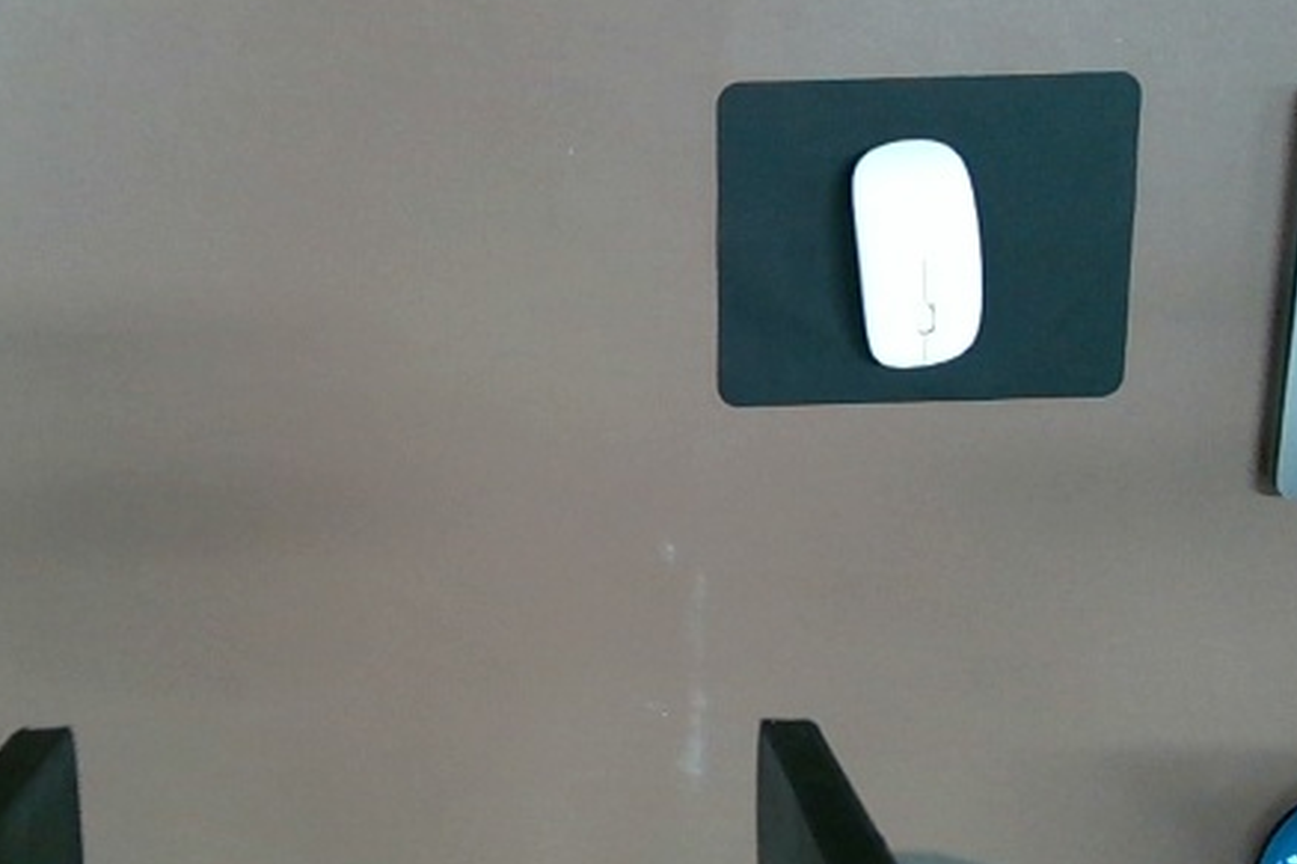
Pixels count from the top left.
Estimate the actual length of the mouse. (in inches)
4.3
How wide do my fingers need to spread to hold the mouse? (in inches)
2.3
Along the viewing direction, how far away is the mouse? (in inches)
21.8
